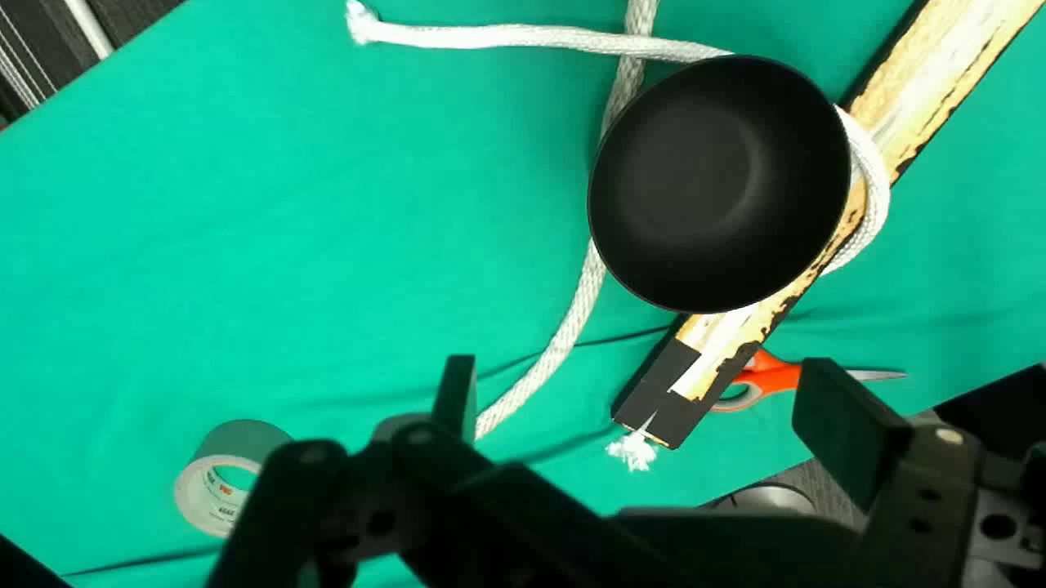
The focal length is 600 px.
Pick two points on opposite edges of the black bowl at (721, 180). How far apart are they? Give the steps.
True size ≈ 17.0 cm
Edges: (600, 252), (839, 119)
Size in pixels = √((839 − 600)² + (252 − 119)²) = 274 px
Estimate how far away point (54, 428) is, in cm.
54.6
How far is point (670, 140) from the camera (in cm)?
43.2
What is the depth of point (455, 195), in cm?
45.7
